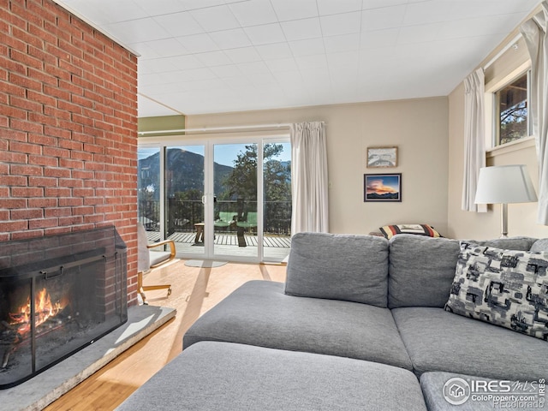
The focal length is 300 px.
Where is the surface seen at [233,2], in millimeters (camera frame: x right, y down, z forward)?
(-288, -1435, 2127)

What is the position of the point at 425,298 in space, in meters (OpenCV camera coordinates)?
(0.87, 0.54, 1.73)

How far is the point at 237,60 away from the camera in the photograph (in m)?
3.04

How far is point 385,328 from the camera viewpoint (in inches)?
57.6

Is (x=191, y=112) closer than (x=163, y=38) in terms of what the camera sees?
No

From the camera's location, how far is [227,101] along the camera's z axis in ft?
14.4

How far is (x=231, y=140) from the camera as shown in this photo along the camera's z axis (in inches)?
198

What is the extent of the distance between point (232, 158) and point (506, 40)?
3700mm

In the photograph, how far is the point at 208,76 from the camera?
346 cm

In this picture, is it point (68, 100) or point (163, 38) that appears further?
point (163, 38)

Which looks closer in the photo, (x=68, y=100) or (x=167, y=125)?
(x=68, y=100)

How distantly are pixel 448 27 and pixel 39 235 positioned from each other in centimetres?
340

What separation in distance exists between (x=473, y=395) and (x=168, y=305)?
2658mm

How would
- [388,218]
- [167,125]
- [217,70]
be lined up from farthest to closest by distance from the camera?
1. [167,125]
2. [388,218]
3. [217,70]

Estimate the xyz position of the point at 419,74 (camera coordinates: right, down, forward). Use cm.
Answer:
(165, -149, 341)

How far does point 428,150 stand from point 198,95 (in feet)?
10.9

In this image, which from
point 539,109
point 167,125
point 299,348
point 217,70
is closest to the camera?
point 299,348

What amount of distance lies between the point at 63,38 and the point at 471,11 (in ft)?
9.74

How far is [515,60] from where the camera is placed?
98.4 inches

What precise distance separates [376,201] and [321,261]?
9.29 ft

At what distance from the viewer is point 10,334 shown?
1660mm

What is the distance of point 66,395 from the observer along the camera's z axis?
1636 millimetres

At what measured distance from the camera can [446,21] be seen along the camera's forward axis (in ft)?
7.82
